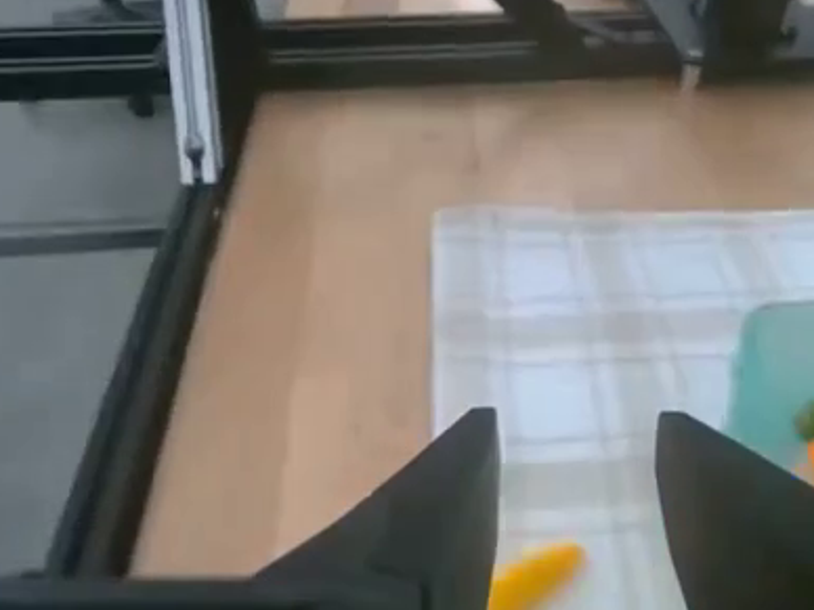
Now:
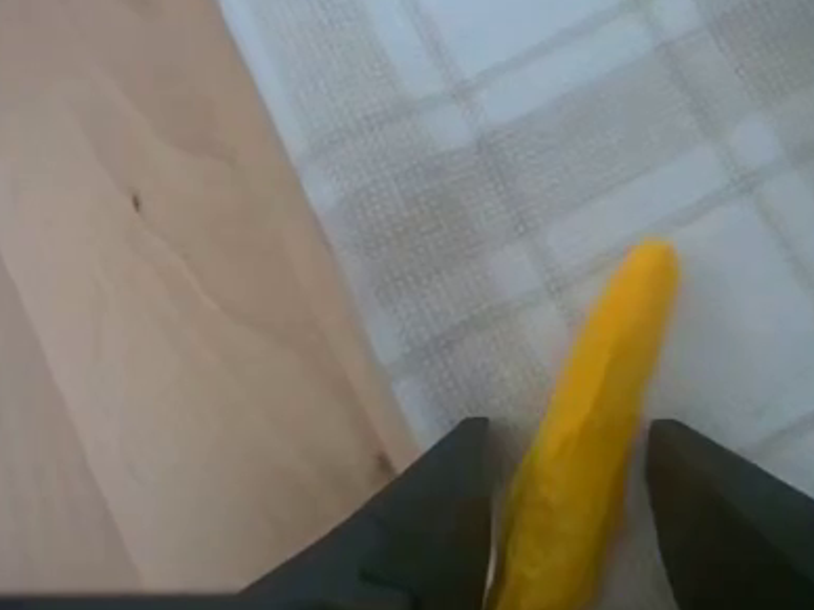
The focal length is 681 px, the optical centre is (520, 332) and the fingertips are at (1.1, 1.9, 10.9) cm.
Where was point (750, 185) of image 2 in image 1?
[618, 531]
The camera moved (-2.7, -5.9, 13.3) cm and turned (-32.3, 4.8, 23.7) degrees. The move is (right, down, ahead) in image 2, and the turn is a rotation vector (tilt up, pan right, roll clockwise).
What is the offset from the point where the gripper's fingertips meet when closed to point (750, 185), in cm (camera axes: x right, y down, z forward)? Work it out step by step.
Same point in image 1: (618, 531)
Lens distortion: small
Corrected for the turn = (618, 531) rotated by (32.3, -4.8, -23.7) degrees = (552, 102)
Disparity in x = 552 - 750 = -198 px
Pixels from centre = 552 - 520 = 32 px
Depth = (focal length * move right - pixels from centre * move ahead) / disparity = (681 * (-2.7) - 32 * 13.3) / (-198) = (-1838.7 - 425.6) / (-198) = -2264.3 / (-198) = 11.4 cm
Right of the camera = (x - centre x) * depth / focal length = (750 - 520) * 11.4 / 681 = 3.9 cm
Down from the camera = (y - centre y) * depth / focal length = (185 - 332) * 11.4 / 681 = -2.5 cm
Offset = (right, down, depth) - fingertips = (3.9, -2.5, 11.4) - (1.1, 1.9, 10.9) = (2.8, -4.4, 0.5) cm
Between the fingers? no
